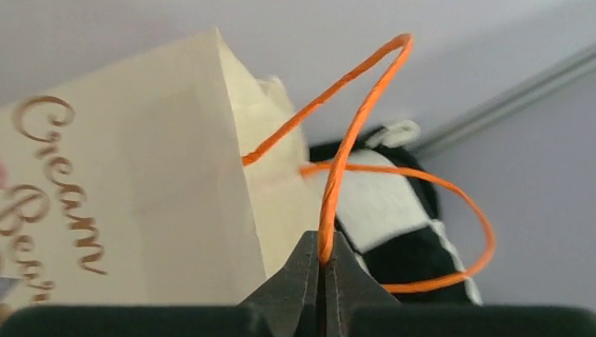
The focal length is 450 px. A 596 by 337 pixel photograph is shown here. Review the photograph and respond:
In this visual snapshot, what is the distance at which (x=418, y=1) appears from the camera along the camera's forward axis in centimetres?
41.4

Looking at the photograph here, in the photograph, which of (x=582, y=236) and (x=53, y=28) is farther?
(x=582, y=236)

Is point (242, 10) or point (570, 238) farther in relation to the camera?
point (570, 238)

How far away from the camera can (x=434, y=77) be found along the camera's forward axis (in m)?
0.58

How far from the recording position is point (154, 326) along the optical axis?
0.03 meters

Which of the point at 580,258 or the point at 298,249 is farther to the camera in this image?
the point at 580,258

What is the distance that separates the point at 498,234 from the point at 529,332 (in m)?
0.77

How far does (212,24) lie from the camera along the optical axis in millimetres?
355

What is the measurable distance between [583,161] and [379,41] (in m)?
0.43

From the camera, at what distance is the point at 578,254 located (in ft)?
2.16

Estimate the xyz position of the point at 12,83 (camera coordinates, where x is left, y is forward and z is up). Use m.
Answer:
(0.208, 0.346, 0.062)

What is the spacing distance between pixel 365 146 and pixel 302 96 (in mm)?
201

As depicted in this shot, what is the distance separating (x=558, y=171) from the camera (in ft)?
2.25

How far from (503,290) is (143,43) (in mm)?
650

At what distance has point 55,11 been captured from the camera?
0.30 m

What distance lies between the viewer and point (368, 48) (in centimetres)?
46.1

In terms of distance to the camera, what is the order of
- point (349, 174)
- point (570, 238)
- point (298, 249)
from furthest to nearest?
point (570, 238), point (349, 174), point (298, 249)

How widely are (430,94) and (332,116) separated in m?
0.15

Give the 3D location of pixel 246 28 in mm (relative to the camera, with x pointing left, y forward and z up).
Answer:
(41, 373, 113)

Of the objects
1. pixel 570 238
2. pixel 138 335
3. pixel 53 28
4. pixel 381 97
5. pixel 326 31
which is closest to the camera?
pixel 138 335

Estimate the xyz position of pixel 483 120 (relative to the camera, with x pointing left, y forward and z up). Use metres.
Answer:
(-0.313, 0.741, 0.081)

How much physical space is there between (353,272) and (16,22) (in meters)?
0.29

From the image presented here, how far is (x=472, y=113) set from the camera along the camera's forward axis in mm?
741
